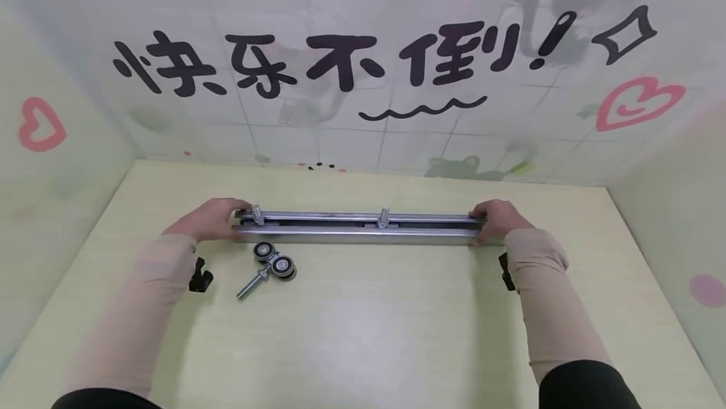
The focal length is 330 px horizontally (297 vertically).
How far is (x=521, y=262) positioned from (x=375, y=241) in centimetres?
24.3

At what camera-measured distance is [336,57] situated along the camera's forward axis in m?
0.440

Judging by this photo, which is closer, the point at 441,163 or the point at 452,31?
the point at 452,31

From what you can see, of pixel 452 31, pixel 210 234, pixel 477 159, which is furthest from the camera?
pixel 477 159

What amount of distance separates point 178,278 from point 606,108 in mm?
684

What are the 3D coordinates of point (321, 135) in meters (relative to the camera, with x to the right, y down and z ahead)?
(-0.075, -0.138, 0.590)

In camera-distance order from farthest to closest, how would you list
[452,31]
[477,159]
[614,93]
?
1. [477,159]
2. [614,93]
3. [452,31]

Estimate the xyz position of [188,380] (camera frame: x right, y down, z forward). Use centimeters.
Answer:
(-23.9, 26.5, 45.7)

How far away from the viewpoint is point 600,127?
22.23 inches

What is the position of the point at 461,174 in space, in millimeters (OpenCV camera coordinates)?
(207, -70, 693)

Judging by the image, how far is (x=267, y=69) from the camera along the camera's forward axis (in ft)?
1.508

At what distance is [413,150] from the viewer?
2.048 ft

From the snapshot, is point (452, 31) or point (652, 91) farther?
point (652, 91)

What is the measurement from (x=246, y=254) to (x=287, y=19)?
0.410m

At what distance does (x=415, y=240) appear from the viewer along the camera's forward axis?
59.5cm

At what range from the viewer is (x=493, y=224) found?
536 millimetres

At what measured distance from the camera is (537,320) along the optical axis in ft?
1.129

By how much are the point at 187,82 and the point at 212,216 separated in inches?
9.06

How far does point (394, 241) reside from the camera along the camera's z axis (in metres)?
0.591

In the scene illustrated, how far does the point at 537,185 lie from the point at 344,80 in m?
0.474

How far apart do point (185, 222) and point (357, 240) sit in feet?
0.899

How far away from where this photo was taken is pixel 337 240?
580 millimetres

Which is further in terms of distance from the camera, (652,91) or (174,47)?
(652,91)
